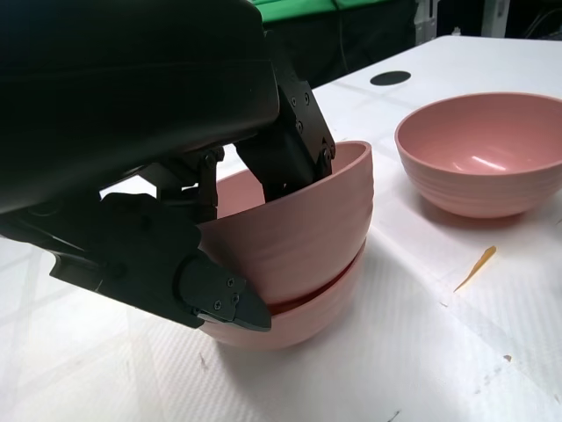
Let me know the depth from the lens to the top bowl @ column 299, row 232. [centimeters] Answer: 12.7 centimeters
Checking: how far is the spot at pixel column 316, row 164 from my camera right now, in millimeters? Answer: 133 millimeters
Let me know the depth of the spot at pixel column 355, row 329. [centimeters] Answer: 20.7 centimeters
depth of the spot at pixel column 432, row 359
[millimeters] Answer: 182 millimeters
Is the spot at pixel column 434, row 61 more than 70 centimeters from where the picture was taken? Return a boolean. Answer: false
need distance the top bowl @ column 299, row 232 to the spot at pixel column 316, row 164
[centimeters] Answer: 2.7 centimeters
